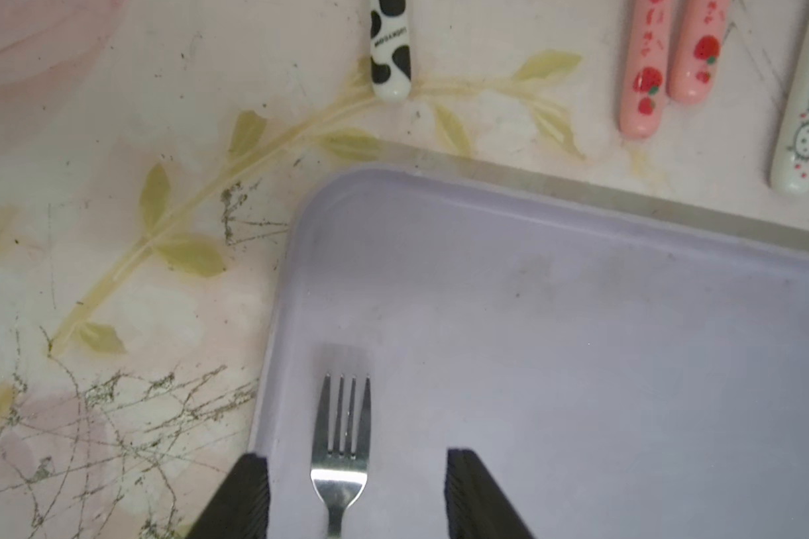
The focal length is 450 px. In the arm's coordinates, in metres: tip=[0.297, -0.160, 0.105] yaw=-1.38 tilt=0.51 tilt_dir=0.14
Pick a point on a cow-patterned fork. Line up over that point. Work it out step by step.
Cow-patterned fork: pixel (389, 7)
Where the gripper would land: (353, 364)
Offset right in the image ≈ 0.014 m
Offset up in the image ≈ 0.133 m
Image right, in the arm's axes = (cos(yaw), sin(yaw)) = (cos(-1.38), sin(-1.38)) = (0.190, -0.982)
Image up, in the arm's axes = (-sin(yaw), cos(yaw)) = (0.982, 0.190)
Move = offset right × image right + offset up × image up = 0.014 × (0.190, -0.982) + 0.133 × (0.982, 0.190) = (0.133, 0.012) m
Goal = tip + move = (0.297, -0.160) + (0.133, 0.012) = (0.430, -0.148) m
Length of the move = √(0.133² + 0.012²) = 0.134 m
Lined up before moving (within 0.02 m)? 0.134 ≥ 0.02, so no
